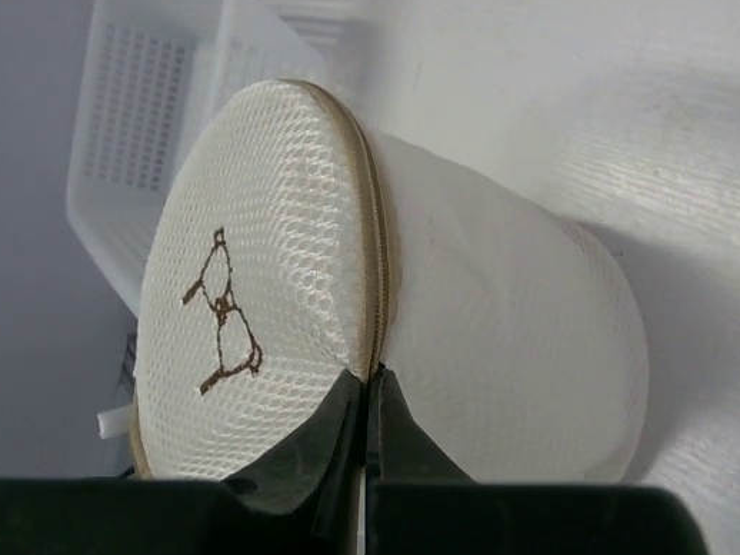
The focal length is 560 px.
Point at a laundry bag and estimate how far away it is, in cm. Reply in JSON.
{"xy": [323, 249], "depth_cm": 14.8}
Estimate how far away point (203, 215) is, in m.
0.203
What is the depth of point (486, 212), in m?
0.181
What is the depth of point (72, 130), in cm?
62.0
